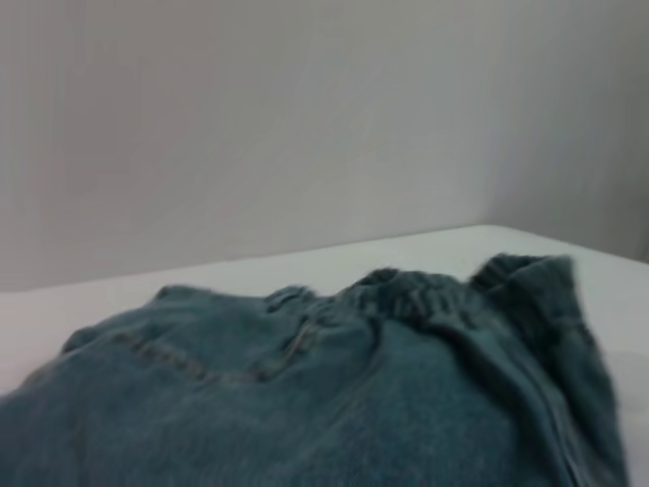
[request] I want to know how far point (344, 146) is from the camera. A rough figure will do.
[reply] Estimated at 57 cm.
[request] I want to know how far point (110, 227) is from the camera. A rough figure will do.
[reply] Estimated at 44 cm.
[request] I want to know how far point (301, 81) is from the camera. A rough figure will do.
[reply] Estimated at 51 cm.
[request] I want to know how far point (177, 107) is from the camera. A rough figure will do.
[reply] Estimated at 44 cm.
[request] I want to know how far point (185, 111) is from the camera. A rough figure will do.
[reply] Estimated at 45 cm.
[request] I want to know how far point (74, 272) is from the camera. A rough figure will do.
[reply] Estimated at 43 cm.
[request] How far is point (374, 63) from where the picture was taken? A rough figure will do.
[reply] That's 56 cm.
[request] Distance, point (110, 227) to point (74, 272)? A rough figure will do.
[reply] My estimate is 4 cm.
